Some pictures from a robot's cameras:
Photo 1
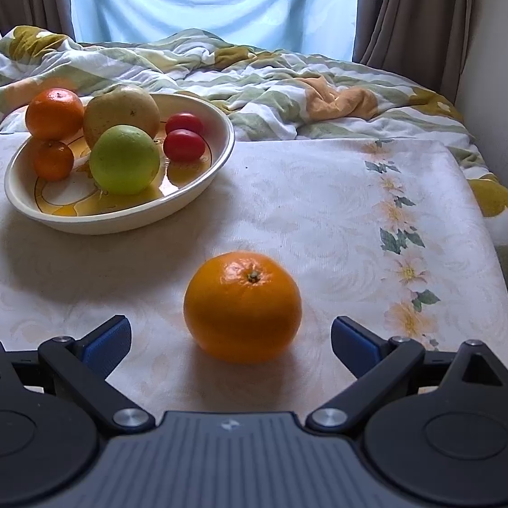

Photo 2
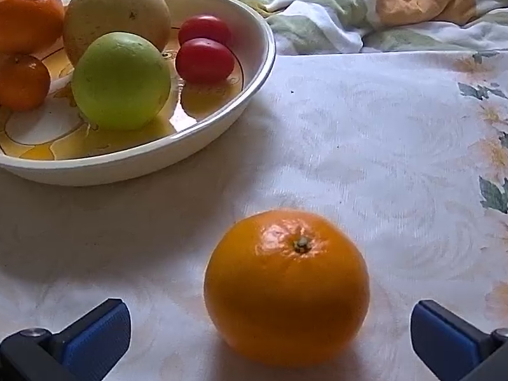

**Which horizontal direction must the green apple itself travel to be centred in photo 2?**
right

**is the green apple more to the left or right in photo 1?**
left

